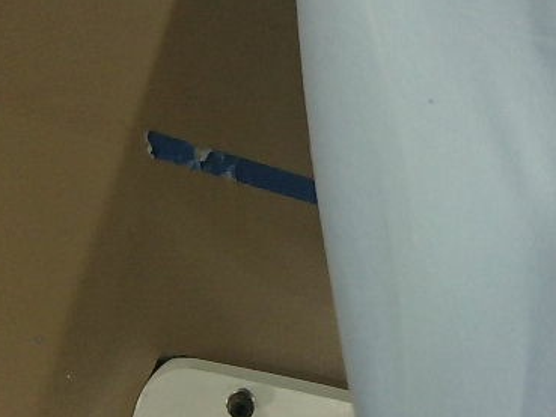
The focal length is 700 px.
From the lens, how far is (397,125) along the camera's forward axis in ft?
0.888

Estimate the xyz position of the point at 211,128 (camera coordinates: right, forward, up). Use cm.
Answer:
(-2.6, 28.4, 3.2)

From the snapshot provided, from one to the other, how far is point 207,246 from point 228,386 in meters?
0.059

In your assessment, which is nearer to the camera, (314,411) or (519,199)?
(519,199)

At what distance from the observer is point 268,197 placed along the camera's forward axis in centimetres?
29.0

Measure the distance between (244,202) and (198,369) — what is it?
0.233ft

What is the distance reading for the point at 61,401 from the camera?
11.53 inches

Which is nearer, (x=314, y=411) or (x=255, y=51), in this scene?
(x=255, y=51)

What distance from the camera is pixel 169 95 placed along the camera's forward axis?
0.919ft

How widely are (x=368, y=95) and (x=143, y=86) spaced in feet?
0.287

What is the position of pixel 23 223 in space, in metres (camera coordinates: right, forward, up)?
(-0.098, 0.281, -0.006)

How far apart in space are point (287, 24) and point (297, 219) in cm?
7.9

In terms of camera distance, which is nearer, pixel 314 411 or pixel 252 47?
pixel 252 47

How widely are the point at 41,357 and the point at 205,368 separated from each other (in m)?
0.064

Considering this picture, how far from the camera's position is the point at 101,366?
29.2 cm

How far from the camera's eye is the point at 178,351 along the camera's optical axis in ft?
0.967

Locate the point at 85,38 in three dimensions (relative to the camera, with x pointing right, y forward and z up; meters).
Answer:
(-0.073, 0.274, 0.065)

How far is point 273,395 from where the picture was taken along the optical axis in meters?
0.298

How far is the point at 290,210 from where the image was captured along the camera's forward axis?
0.957 feet

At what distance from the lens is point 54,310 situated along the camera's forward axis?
0.942 ft

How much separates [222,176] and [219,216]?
0.016 m
